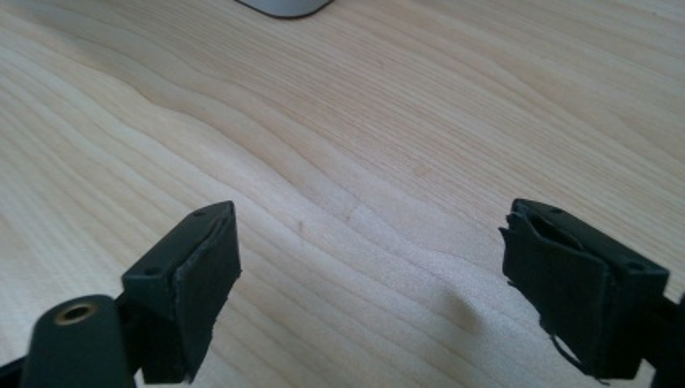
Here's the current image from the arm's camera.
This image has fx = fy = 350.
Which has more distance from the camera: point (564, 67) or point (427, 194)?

Point (564, 67).

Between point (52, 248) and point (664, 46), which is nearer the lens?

Point (52, 248).

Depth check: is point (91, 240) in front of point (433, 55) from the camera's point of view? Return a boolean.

True

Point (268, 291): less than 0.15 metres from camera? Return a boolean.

True

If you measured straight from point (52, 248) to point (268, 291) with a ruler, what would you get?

Approximately 0.079 metres.

